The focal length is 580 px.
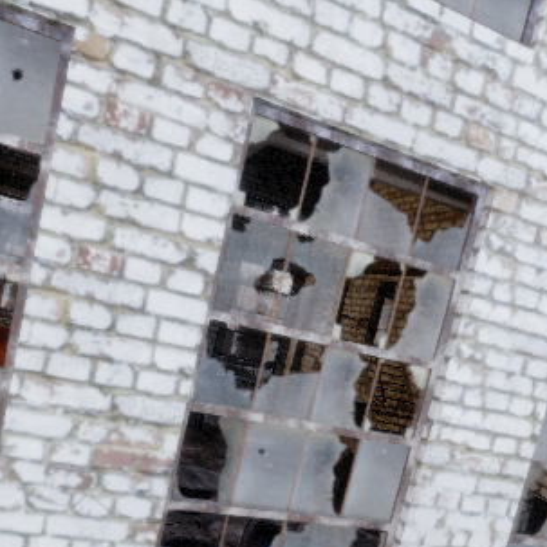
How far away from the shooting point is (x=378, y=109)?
627cm

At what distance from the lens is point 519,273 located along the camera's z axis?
22.5ft

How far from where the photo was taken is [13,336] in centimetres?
532

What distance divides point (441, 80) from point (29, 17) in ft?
12.9

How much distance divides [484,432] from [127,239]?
15.3 feet

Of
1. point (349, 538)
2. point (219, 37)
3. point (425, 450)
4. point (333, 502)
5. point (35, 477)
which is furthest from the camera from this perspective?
point (333, 502)

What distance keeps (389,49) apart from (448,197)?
2.07 m

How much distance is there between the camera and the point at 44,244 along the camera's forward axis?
208 inches

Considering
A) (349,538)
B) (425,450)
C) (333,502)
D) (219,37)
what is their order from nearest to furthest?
(219,37) < (425,450) < (349,538) < (333,502)

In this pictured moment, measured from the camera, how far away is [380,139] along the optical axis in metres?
6.28

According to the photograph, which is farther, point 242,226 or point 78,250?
point 242,226

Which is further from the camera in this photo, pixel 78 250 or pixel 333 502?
pixel 333 502

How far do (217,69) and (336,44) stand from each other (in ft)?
4.03

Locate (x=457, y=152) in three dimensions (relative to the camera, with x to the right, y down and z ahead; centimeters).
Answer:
(199, -123, 656)

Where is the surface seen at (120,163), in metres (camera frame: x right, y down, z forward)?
(-1.37, -0.92, 5.49)

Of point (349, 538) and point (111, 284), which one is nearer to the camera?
point (111, 284)

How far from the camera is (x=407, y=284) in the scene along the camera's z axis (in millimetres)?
18258

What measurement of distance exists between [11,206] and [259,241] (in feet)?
76.8

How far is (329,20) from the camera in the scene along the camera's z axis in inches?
240

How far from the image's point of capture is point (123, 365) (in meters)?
5.47

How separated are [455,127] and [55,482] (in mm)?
5489

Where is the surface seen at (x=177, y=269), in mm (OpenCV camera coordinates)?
(-908, 15, 5633)

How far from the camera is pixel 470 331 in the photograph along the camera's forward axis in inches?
262
